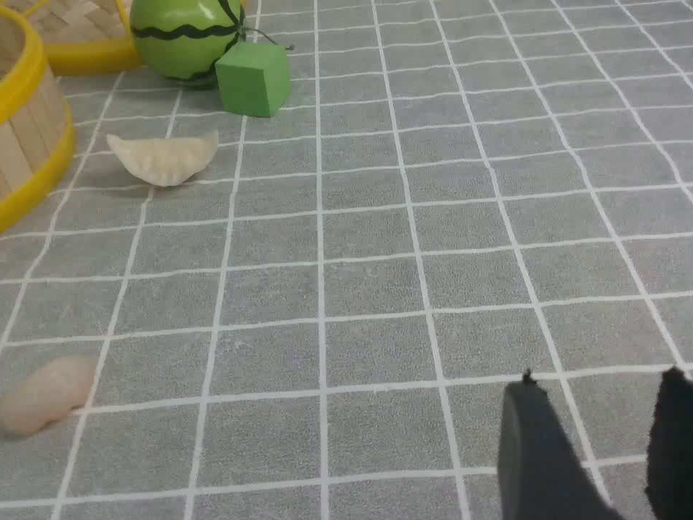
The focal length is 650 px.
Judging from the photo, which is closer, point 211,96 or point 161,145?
point 161,145

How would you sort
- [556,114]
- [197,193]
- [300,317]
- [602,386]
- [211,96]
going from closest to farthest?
[602,386] → [300,317] → [197,193] → [556,114] → [211,96]

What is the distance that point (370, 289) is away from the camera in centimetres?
30.6

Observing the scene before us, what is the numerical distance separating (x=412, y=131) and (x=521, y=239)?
115 millimetres

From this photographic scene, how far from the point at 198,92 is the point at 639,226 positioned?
29.8 cm

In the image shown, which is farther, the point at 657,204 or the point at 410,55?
the point at 410,55

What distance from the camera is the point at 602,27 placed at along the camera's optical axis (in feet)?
1.61

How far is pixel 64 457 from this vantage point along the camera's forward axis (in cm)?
25.0

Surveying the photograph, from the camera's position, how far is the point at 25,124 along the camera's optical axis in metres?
0.36

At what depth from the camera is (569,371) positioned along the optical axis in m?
0.27

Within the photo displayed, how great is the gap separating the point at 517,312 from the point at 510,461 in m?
0.21

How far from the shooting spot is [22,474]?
0.24 metres

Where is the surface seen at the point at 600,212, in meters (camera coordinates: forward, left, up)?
(0.337, -0.130, 0.024)

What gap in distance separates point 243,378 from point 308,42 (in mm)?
318

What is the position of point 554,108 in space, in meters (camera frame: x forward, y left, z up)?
(0.414, -0.130, 0.095)

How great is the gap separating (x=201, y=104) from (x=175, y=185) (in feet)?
0.32

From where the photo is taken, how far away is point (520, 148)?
38.4cm

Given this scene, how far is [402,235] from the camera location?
0.33 meters

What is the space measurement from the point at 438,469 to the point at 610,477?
0.06 meters

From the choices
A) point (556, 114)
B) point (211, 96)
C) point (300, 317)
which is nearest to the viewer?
point (300, 317)

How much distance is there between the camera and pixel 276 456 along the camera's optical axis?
24.5 centimetres

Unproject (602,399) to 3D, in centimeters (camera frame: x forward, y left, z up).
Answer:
(25.5, -9.9, -5.4)
